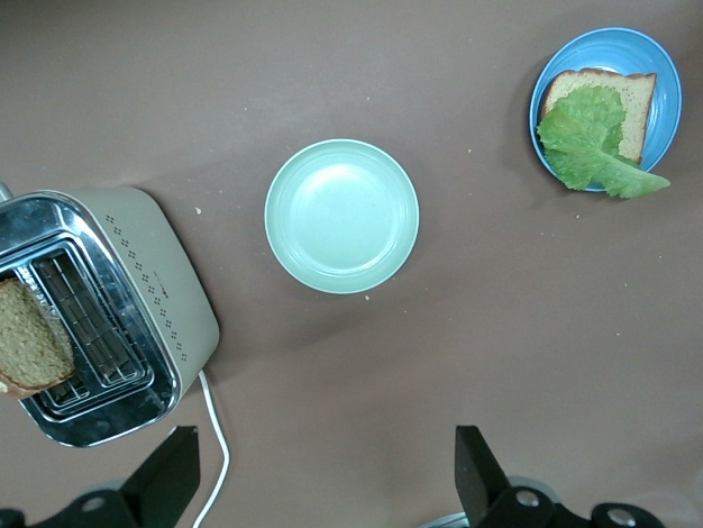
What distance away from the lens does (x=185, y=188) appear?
1.866ft

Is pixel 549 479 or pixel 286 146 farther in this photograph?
pixel 549 479

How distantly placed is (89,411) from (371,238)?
373 millimetres

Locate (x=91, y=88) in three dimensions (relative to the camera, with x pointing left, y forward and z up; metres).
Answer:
(0.322, 0.540, 0.217)

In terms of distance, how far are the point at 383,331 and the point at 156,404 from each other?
307 millimetres

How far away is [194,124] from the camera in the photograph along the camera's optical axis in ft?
1.815

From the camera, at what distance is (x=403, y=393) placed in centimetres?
64.0

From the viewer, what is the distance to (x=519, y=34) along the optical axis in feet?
1.799

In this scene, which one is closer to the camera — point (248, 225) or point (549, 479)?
point (248, 225)

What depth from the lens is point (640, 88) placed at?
0.546 m

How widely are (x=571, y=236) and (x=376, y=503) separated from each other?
50.0cm

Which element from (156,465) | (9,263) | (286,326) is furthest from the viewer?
(286,326)

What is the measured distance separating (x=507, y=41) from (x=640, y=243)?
33.7 centimetres

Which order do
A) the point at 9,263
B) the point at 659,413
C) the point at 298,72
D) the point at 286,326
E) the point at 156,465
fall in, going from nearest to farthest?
the point at 156,465, the point at 9,263, the point at 298,72, the point at 286,326, the point at 659,413

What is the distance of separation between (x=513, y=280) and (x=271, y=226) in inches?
13.57

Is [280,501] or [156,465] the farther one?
[280,501]

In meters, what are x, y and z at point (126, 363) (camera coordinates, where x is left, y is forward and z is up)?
(0.221, 0.425, -0.097)

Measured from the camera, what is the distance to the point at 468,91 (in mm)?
560

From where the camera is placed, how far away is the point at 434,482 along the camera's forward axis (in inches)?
26.48

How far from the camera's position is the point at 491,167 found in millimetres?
580

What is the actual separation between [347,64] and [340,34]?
1.42 inches

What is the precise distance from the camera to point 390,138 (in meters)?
0.567

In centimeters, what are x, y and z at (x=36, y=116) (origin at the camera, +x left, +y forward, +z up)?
(39.2, 54.4, 18.4)
